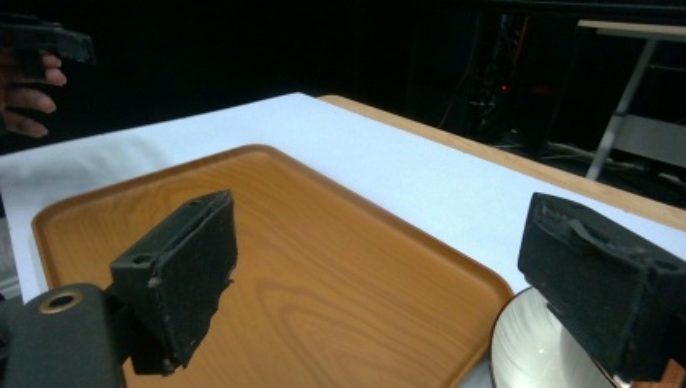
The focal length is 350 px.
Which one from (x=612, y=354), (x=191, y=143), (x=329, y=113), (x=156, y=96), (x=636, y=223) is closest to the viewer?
(x=612, y=354)

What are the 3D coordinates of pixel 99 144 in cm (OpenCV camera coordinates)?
(-35.4, -7.1, 51.0)

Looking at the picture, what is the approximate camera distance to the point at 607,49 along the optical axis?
1.650 m

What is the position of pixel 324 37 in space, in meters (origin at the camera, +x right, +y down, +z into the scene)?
(-0.074, -0.645, 1.453)

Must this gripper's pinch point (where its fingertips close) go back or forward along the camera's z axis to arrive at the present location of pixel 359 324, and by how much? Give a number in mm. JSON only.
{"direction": "forward", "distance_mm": 136}

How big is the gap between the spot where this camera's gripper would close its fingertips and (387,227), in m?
0.238

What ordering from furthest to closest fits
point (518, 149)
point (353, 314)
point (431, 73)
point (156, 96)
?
point (518, 149)
point (431, 73)
point (156, 96)
point (353, 314)

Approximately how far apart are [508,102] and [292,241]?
210.0 centimetres

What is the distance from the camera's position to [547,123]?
5.486ft

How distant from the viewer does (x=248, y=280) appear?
0.284 m

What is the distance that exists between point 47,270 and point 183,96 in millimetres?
944

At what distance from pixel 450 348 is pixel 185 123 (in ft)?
1.767

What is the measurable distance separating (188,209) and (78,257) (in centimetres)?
29.8

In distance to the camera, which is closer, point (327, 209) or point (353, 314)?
point (353, 314)

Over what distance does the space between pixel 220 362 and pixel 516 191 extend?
36.4cm

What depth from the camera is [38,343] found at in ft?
0.164

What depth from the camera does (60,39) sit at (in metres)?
0.339

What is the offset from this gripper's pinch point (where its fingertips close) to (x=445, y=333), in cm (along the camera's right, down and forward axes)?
(6.3, 9.1, 13.0)

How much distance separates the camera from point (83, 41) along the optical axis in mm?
338

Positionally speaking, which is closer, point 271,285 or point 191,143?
point 271,285

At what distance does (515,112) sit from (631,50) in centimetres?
58.4

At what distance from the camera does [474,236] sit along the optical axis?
1.123 feet

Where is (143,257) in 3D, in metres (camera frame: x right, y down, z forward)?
(-0.036, 0.012, 0.064)

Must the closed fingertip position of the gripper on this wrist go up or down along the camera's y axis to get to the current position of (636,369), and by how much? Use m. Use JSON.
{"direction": "down", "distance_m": 0.025}

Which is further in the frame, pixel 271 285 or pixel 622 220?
pixel 622 220

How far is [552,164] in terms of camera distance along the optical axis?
185.1 centimetres

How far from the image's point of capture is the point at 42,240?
1.029 feet
